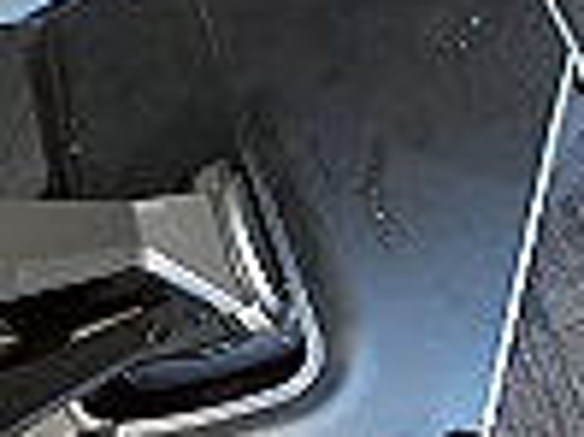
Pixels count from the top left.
the spot at pixel x=333, y=32 depth (from camera) (cm): 41
distance between the spot at pixel x=398, y=227 and the spot at pixel x=144, y=262 (cm): 21
range to the spot at pixel x=144, y=262 (cm): 25
camera depth of the spot at pixel x=380, y=250 (cm): 39
